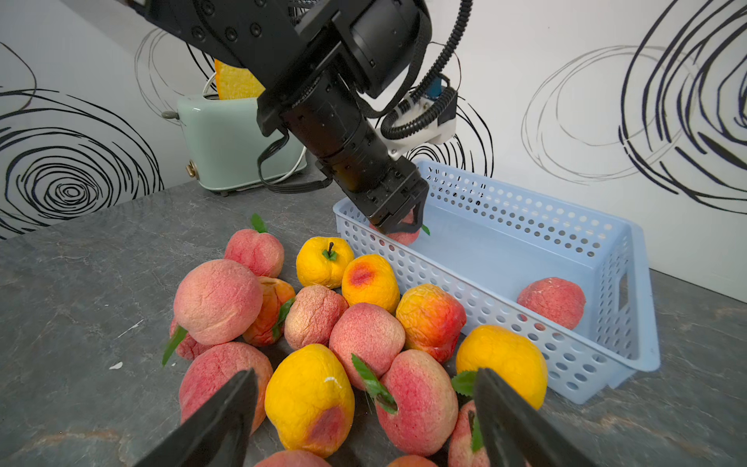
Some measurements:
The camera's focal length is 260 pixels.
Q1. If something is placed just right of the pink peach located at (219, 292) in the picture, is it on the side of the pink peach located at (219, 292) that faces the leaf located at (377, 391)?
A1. Yes

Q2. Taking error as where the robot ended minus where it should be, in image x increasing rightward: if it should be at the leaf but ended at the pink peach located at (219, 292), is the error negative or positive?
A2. Negative

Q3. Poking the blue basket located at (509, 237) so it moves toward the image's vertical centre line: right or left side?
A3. Right

